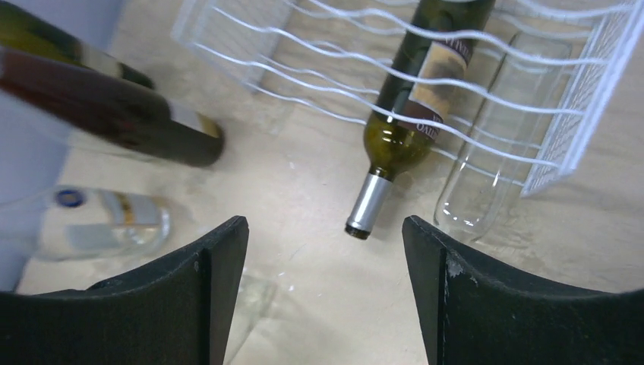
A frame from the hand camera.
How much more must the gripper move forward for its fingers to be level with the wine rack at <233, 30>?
Looks like 30.6cm.
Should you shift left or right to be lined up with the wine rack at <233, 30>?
Pretty sure it's left.
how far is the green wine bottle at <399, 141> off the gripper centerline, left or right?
My estimate is 7.2cm to the right.
